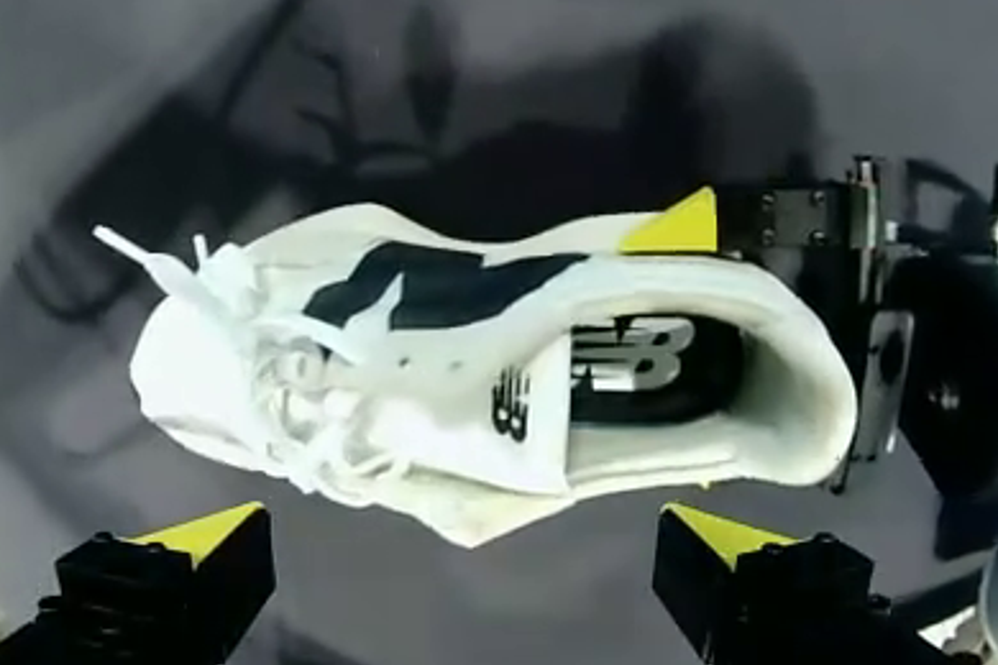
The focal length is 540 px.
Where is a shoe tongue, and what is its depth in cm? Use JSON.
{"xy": [502, 438], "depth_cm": 14.7}
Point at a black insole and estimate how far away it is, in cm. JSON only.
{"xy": [651, 367], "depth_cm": 20.1}
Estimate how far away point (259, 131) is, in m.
0.24
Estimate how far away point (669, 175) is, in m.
0.22
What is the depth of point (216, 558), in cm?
7.8
